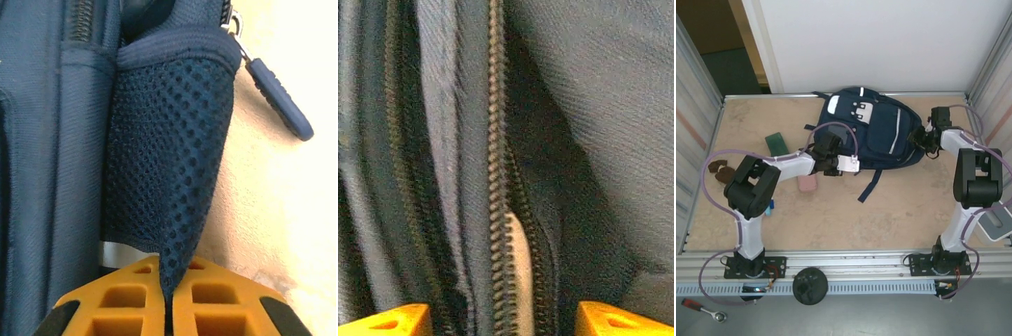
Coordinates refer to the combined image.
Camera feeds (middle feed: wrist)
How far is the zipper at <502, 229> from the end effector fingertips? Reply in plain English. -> From the fingertips, the distance to the zipper at <502, 229> comes to 30 mm.
